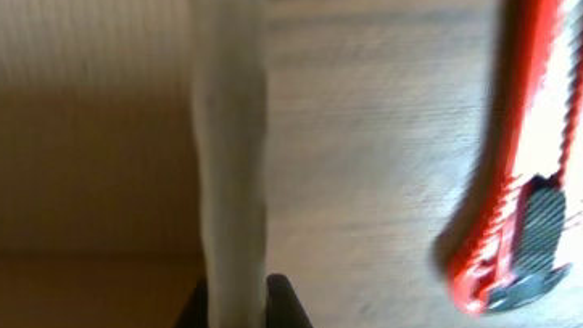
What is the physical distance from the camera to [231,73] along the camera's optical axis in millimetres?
149

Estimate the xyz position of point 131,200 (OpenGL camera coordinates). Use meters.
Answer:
(-0.051, -0.011, -0.164)

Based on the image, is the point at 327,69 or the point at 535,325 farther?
the point at 535,325

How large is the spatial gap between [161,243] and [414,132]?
0.09 metres

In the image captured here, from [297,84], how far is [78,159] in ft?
0.23

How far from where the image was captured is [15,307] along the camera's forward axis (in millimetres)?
162

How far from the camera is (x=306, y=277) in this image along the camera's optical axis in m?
0.19

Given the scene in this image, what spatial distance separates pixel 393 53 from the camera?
0.15 metres

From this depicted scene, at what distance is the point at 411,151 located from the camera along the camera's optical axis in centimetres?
16.6

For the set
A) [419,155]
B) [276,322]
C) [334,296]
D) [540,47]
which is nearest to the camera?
[276,322]

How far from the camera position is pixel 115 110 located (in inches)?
5.93

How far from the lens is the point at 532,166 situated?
0.534 ft

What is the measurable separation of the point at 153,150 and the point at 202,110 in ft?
0.07

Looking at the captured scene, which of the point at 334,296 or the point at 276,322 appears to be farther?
the point at 334,296

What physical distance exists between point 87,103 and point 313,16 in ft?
0.23

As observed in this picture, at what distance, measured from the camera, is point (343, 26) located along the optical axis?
0.15 metres

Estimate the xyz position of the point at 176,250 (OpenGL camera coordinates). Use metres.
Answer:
(-0.038, -0.028, -0.173)

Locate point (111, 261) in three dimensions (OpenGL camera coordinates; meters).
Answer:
(-0.060, -0.032, -0.172)

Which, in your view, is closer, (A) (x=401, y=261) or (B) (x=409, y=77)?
(B) (x=409, y=77)

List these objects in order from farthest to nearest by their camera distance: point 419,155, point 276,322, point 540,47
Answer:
point 419,155, point 540,47, point 276,322

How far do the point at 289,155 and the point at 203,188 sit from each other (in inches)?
1.13

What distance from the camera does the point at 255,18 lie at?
5.62 inches

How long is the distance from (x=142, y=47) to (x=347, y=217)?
0.278 ft
